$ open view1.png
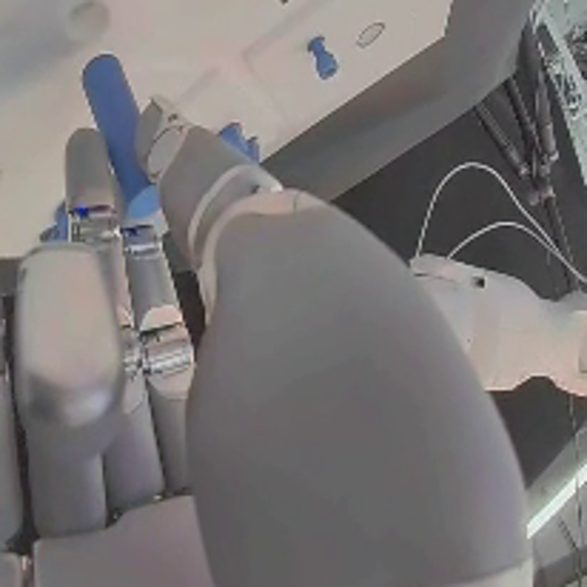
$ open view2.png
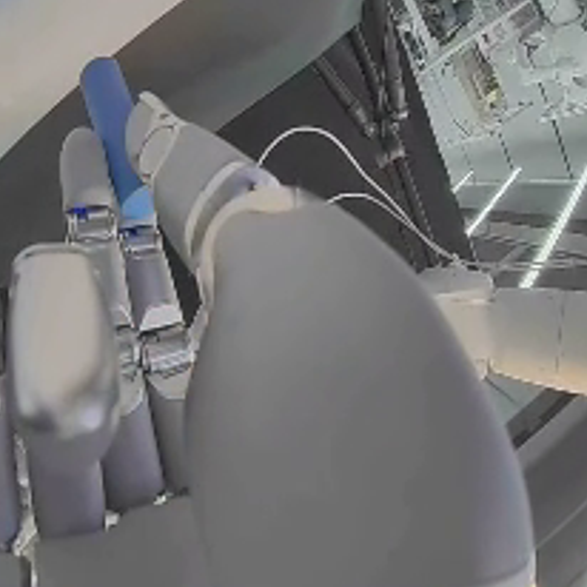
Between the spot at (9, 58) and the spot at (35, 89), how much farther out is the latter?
3.9 cm
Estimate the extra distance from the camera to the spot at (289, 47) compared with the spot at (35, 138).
23.8 cm
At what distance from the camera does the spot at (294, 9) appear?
36.3 cm
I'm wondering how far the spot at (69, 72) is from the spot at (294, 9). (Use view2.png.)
25.9 cm
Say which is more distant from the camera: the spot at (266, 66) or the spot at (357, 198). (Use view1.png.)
The spot at (357, 198)
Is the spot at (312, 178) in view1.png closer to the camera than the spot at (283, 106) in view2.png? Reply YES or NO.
YES
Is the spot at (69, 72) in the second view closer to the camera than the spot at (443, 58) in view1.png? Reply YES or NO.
YES
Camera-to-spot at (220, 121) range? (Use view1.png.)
25.6 cm
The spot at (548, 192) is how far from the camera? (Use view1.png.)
67.1 cm
